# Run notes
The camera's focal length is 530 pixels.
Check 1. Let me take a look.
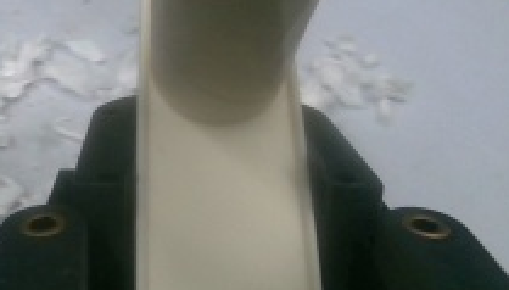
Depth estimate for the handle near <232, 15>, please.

3.2 inches

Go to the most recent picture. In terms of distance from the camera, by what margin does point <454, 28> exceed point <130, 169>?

11.7 inches

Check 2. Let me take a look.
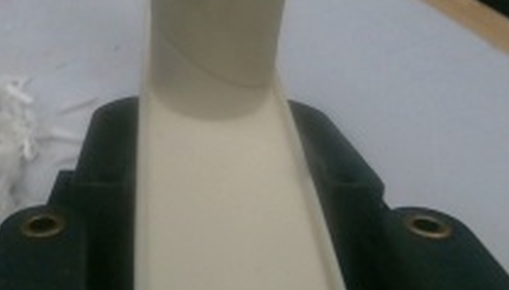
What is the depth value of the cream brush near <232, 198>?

3.3 inches

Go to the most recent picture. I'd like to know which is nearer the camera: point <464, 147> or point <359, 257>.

point <359, 257>

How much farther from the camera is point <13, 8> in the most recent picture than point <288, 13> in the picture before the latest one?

9.8 inches

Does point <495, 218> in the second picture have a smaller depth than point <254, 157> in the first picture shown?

nope

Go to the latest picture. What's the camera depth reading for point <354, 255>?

3.3 inches

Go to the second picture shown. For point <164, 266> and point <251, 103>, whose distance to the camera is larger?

point <251, 103>

